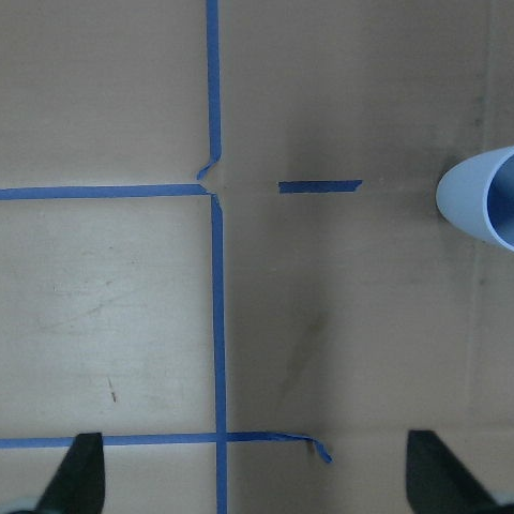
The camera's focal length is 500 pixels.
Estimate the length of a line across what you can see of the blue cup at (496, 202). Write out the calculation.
Physical size ≈ 7.2 cm
Edges: (496, 149), (496, 245)
Apparent size = 245 − 149 = 96 px
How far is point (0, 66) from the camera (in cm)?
42.4
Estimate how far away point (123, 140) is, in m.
0.436
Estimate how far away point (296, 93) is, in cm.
43.1
